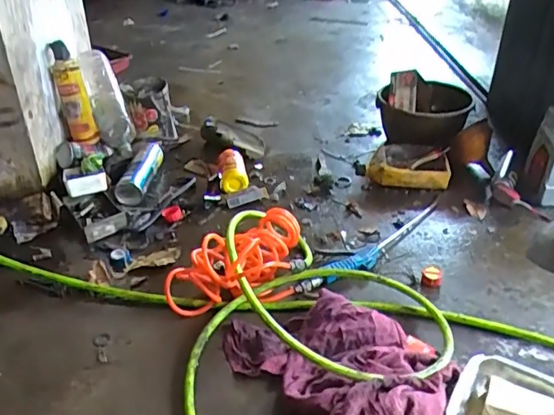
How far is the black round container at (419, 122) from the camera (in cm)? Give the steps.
Opposite edges: (375, 103), (466, 123)
Physical size ~ 26.4 cm
Size in the image = sqrt((466 - 375)**2 + (123 - 103)**2) = 93 px
Focal length ~ 540 px
Depth = focal length * physical size / size in the image = 540 * 26.4 / 93 = 153.3 cm
